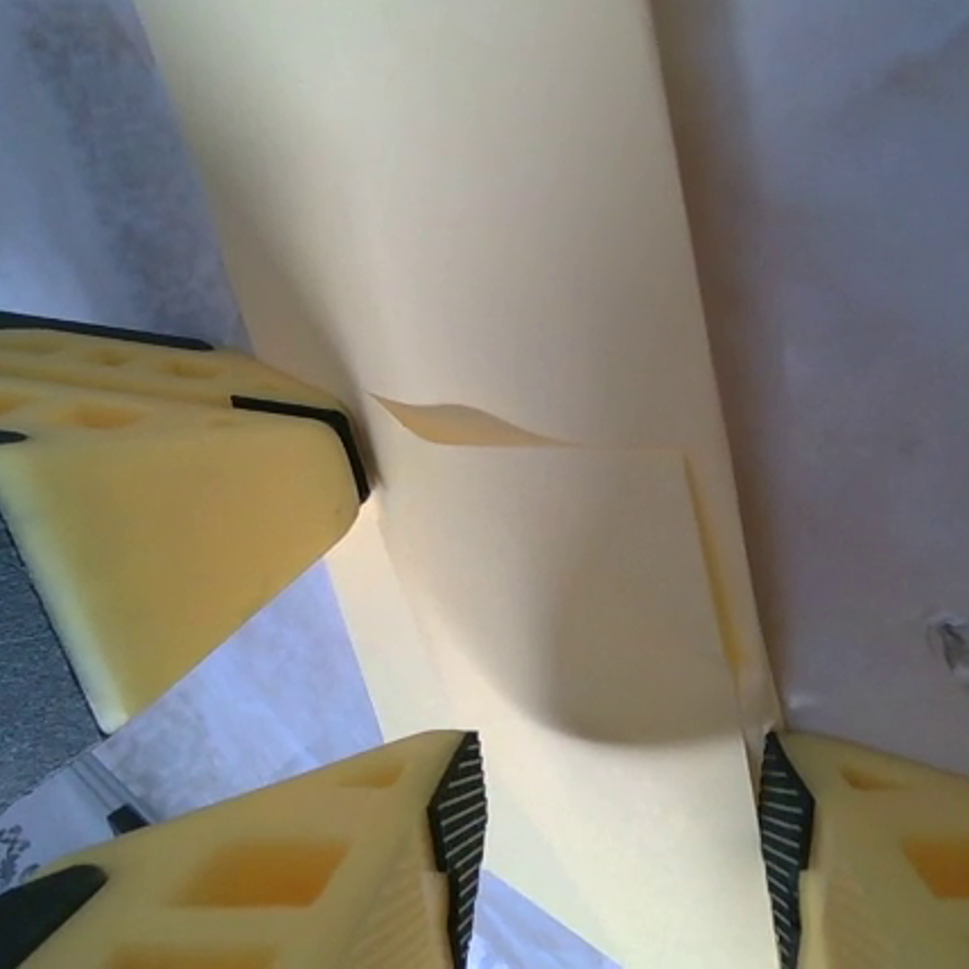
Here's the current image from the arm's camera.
hand lateral shift for the paper sheet near [409, 71] (centimeters; use signs: + is right): -2
remaining end effector advance to the paper sheet near [409, 71] (centimeters): 3
